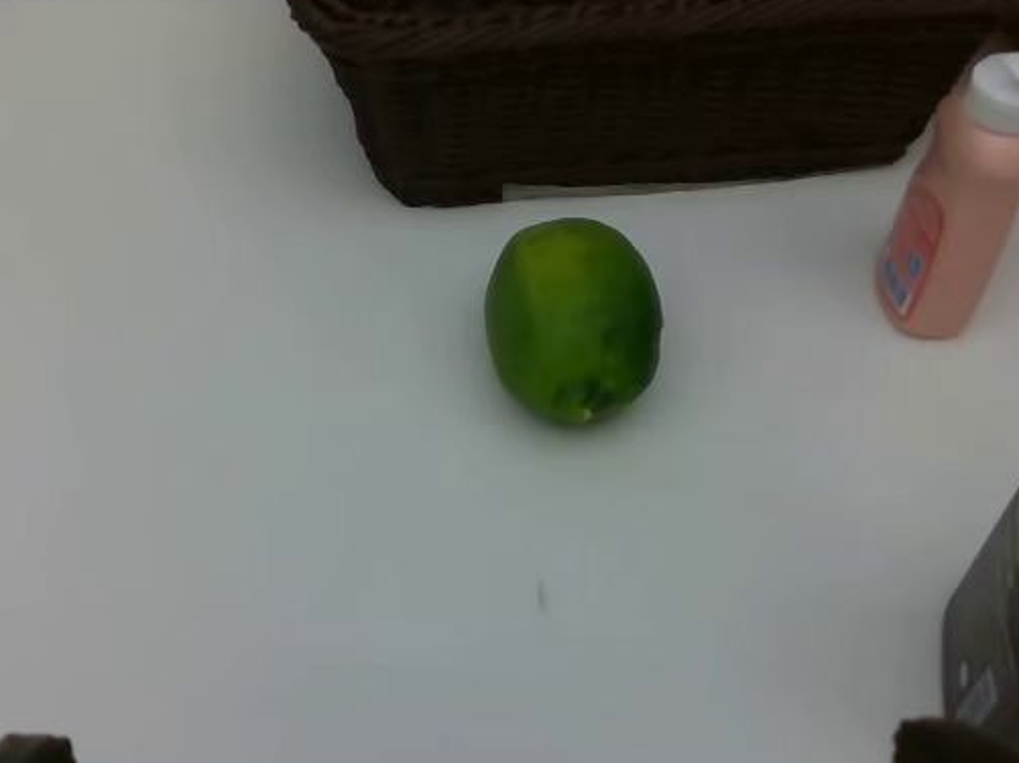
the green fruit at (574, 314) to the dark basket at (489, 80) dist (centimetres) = 10
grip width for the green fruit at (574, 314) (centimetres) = 6
